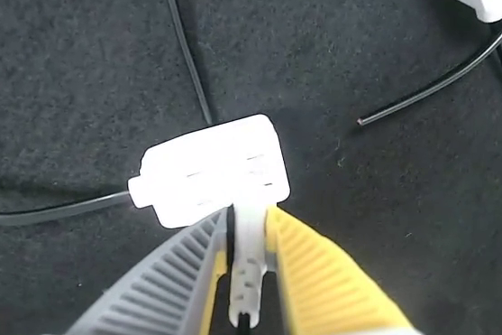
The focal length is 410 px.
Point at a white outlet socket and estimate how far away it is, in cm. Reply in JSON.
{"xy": [212, 171], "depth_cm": 14.9}
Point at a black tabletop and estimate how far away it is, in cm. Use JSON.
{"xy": [387, 242], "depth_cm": 20.6}
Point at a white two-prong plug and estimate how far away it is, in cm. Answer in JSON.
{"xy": [250, 261], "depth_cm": 12.5}
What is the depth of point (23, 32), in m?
0.139
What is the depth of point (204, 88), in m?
0.159
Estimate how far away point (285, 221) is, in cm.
12.7
